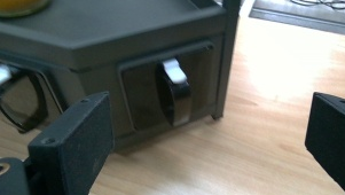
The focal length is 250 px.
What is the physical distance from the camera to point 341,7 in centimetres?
174.1

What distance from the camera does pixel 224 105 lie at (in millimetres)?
256

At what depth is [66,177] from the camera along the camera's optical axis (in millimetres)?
67

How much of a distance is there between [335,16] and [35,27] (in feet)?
6.482

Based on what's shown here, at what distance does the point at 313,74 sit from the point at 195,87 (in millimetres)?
206

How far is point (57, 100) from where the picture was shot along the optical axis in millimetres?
192

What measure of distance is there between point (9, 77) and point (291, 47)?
0.360 metres

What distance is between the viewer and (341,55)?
0.356m

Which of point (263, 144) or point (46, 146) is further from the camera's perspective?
point (263, 144)

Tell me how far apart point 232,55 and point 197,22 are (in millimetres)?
49

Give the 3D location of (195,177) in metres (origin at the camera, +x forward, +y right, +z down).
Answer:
(0.237, 0.022, 0.075)

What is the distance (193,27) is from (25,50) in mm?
117

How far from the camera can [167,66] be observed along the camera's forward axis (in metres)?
0.183

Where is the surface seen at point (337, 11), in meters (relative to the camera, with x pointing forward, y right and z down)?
(1.695, 1.185, -0.613)

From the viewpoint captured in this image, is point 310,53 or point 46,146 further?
point 310,53

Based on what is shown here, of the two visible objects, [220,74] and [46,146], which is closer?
[46,146]

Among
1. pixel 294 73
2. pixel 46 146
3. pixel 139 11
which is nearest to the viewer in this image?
pixel 46 146

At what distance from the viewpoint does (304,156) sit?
0.810 ft

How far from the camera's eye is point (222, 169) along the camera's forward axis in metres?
0.241

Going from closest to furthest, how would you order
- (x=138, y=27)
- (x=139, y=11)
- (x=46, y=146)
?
1. (x=46, y=146)
2. (x=138, y=27)
3. (x=139, y=11)

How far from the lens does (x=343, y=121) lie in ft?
0.248

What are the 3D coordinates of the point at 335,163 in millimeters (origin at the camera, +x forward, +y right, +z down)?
(81, 55, 22)

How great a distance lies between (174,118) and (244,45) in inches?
9.25
